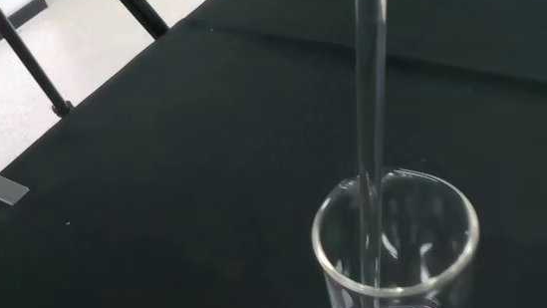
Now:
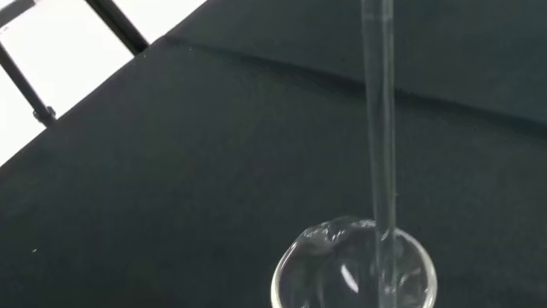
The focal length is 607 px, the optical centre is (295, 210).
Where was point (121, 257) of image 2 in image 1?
[152, 228]
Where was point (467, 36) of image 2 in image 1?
[489, 6]
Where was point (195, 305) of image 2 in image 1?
[229, 271]
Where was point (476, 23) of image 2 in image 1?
out of view
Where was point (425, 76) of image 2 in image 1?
[449, 45]
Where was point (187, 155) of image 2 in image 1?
[214, 130]
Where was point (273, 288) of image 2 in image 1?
[314, 235]
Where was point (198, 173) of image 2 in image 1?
[225, 147]
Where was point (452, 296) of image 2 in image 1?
[486, 254]
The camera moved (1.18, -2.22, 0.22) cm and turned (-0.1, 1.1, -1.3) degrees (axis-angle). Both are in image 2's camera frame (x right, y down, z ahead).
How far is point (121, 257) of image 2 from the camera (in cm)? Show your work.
Match in image 1: (152, 228)
Lens distortion: small
With the camera's turn undone = (152, 228) rotated by (0.1, -1.1, 1.3) degrees = (139, 224)
Shift in y = 224 - 257 = -33 px
Pixels from centre = 224 - 210 = 14 px
Depth = (focal length × move down - pixels from centre × move ahead) / shift = (607 × (-2.22) - 14 × 0.22) / (-33) = (-1347.54 - 3.08) / (-33) = -1350.62 / (-33) = 40.9 cm
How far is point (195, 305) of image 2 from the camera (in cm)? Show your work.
Match in image 1: (229, 271)
Lens distortion: small
With the camera's turn undone = (229, 271) rotated by (0.1, -1.1, 1.3) degrees = (216, 268)
Shift in y = 268 - 305 = -37 px
Pixels from centre = 268 - 210 = 58 px
Depth = (focal length × move down - pixels from centre × move ahead) / shift = (607 × (-2.22) - 58 × 0.22) / (-37) = (-1347.54 - 12.76) / (-37) = -1360.3 / (-37) = 36.8 cm
